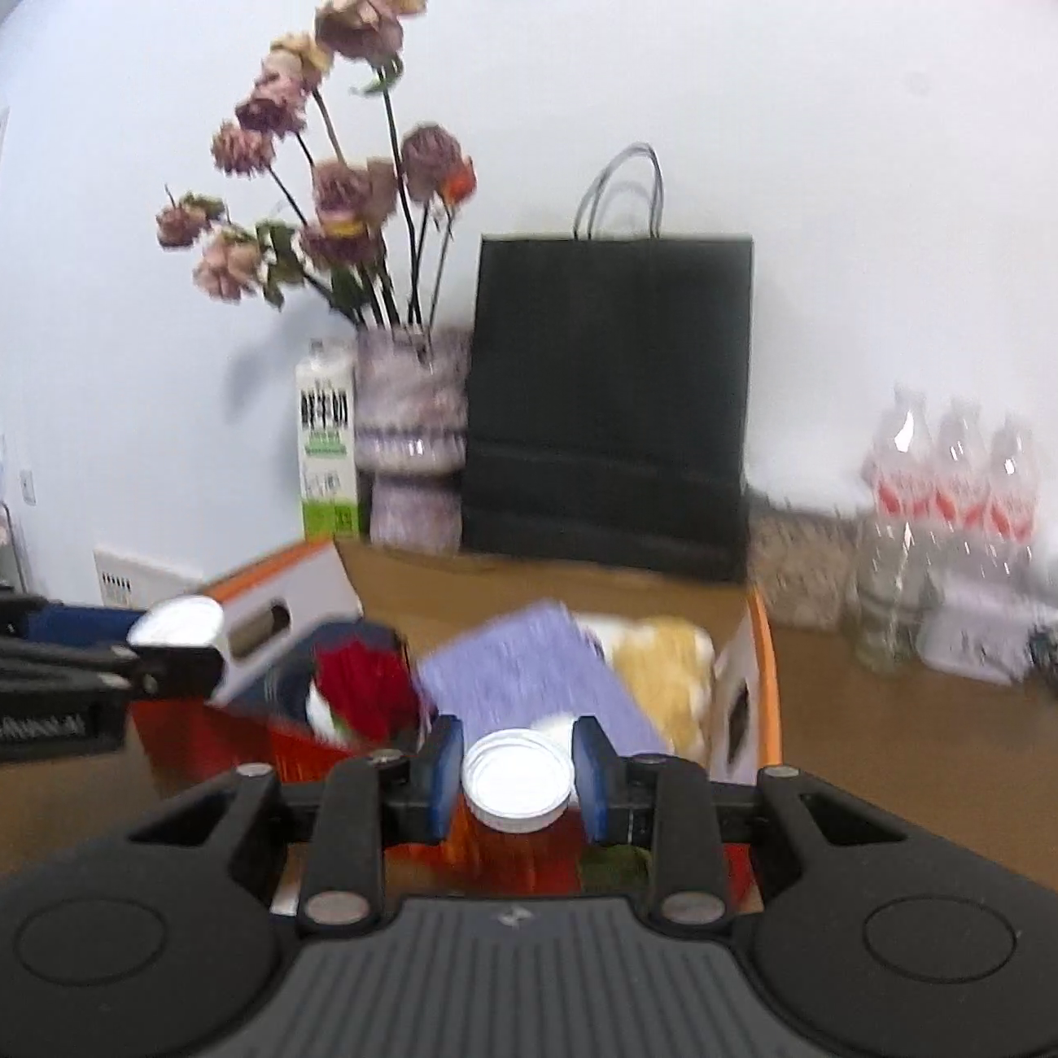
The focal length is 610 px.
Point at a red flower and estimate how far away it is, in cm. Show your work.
Position in the image: (364, 684)
Endpoints: (329, 704), (410, 678)
Size in pixels = sqrt((410 - 329)**2 + (704 - 678)**2) = 85 px
Physical size ~ 4.4 cm
Depth = focal length * physical size / size in pixels = 610 * 4.4 / 85 = 31.6 cm
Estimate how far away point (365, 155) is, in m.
0.595
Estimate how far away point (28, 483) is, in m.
1.191
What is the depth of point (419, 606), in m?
0.470
